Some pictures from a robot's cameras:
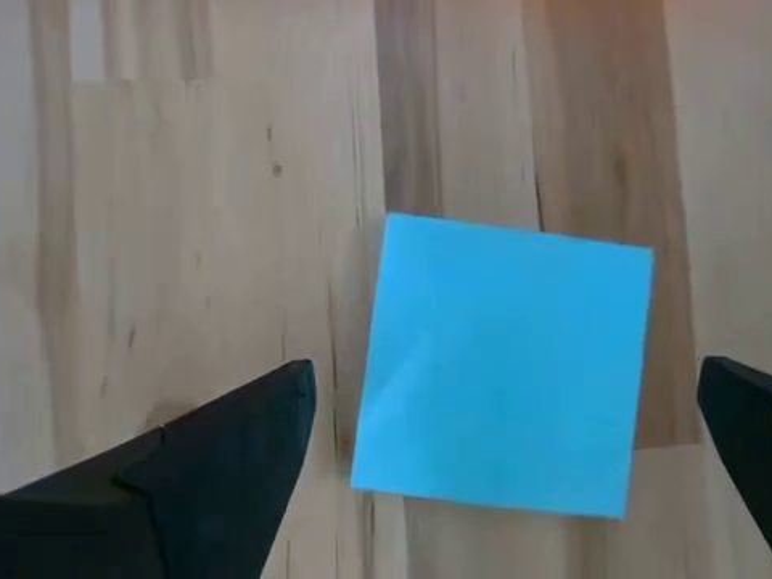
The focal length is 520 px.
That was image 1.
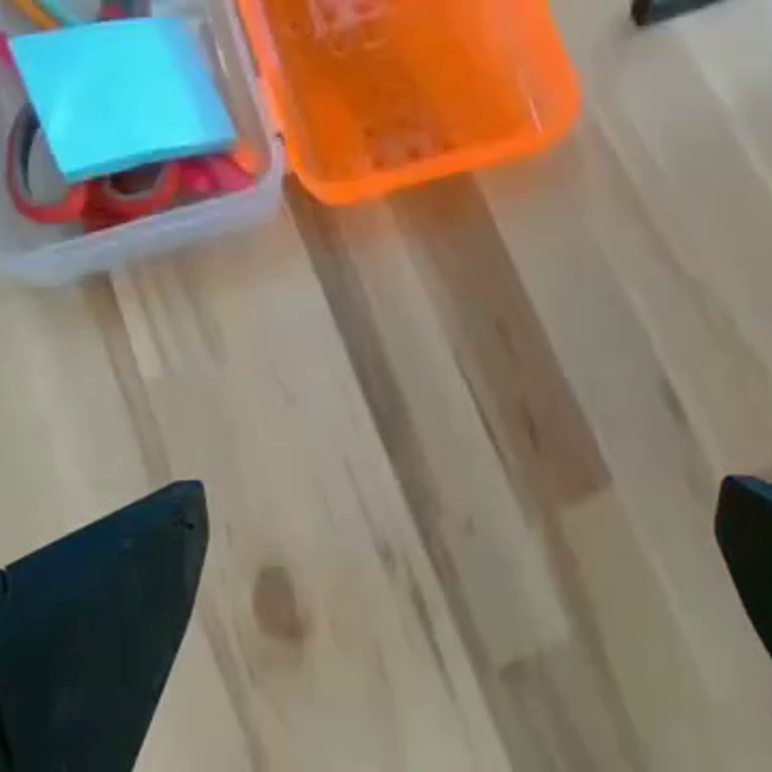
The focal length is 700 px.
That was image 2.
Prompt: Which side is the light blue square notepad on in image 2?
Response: left

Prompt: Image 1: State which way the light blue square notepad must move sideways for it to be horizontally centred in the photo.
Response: left

